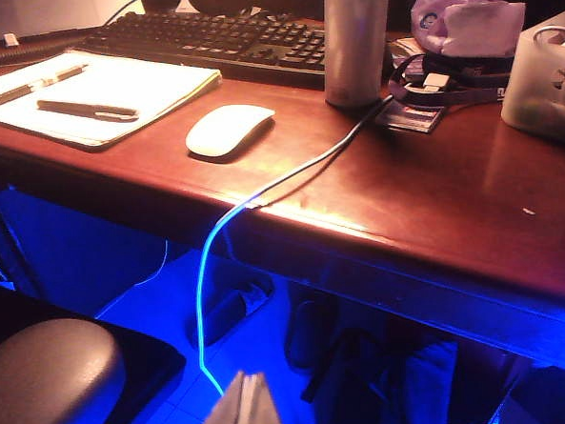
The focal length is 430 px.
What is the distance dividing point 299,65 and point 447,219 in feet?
1.075

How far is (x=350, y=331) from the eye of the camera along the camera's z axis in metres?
1.134

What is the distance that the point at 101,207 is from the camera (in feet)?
1.398

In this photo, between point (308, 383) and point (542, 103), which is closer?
point (542, 103)

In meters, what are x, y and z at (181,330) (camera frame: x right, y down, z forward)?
(-0.269, 0.315, 1.166)

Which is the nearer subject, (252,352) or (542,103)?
(542,103)

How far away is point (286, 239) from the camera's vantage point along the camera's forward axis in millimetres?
337

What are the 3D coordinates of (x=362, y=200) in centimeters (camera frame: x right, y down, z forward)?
(6.4, -0.9, 34.5)

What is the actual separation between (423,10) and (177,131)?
1.223 feet

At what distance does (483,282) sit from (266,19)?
0.559 meters

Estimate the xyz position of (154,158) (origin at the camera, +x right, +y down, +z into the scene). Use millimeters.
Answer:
(-123, -51, 419)

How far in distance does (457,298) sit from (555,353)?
0.066m

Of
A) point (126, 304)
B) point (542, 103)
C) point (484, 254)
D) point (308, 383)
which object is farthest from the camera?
point (126, 304)

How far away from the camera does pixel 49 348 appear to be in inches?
12.19

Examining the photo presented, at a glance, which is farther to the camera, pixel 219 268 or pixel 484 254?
pixel 219 268

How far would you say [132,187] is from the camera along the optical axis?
39.2 cm

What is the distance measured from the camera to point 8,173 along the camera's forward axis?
0.472 metres

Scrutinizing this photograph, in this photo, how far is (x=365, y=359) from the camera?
0.807 meters

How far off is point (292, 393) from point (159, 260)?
60.5 centimetres

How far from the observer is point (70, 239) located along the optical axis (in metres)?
1.091

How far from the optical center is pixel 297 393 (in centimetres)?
101.1

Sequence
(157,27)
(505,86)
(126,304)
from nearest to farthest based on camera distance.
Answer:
(505,86)
(157,27)
(126,304)

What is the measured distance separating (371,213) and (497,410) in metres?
0.555
